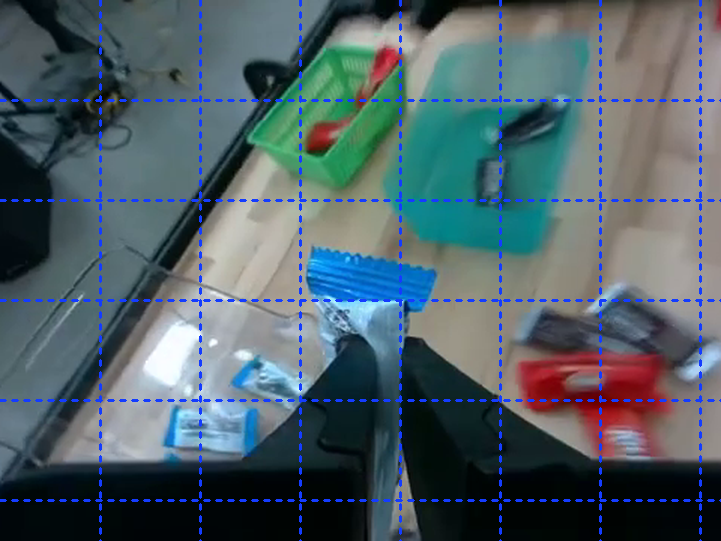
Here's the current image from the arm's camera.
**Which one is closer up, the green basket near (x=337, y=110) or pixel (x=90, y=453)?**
Pixel (x=90, y=453).

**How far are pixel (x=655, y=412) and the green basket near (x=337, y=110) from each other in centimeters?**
43.2 centimetres.

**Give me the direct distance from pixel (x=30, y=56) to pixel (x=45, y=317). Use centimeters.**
257.3 centimetres.

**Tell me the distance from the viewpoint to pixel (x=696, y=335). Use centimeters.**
30.1 centimetres.

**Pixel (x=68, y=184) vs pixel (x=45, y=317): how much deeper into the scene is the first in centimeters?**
56.0 centimetres.

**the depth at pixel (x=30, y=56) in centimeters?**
337.8 centimetres.

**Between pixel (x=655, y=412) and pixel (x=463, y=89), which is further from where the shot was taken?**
Pixel (x=463, y=89).

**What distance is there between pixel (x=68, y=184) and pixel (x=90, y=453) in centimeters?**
241.2 centimetres.

